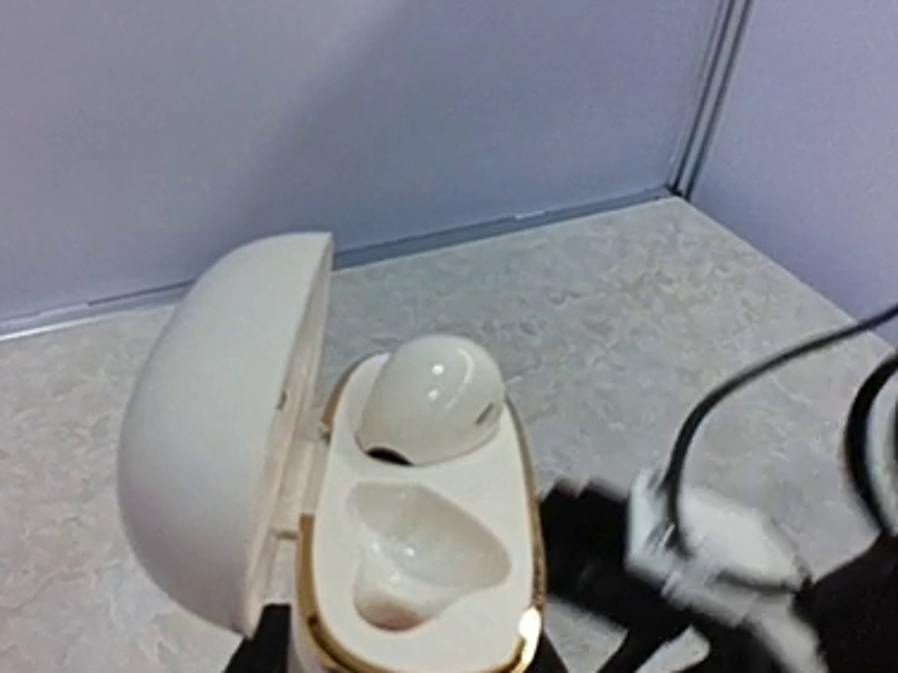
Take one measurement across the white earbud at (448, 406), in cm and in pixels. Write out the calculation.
True size ≈ 1.3 cm
Edges: (377, 383), (498, 423)
Size in the image = sqrt((498 - 377)^2 + (423 - 383)^2) = 127 px
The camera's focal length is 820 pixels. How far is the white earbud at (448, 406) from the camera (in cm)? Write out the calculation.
Distance from the camera = focal length * true size / size in the image = 820 * 1.3 / 127 = 8.4 cm
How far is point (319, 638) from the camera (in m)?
0.063
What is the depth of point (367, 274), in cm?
76.3
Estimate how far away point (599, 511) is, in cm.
19.7
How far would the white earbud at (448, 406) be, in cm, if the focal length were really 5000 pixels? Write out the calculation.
Distance from the camera = focal length * true size / size in the image = 5000 * 1.3 / 127 = 51.2 cm
